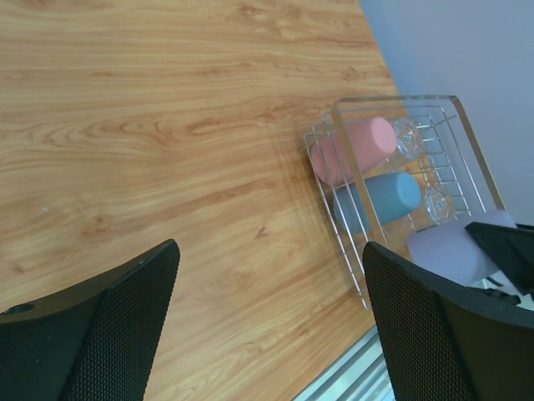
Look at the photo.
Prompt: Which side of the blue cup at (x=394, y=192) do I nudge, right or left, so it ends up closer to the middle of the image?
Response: right

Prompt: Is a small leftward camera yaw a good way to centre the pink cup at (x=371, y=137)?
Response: no

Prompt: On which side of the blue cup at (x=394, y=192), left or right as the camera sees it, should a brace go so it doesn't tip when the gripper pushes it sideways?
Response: right

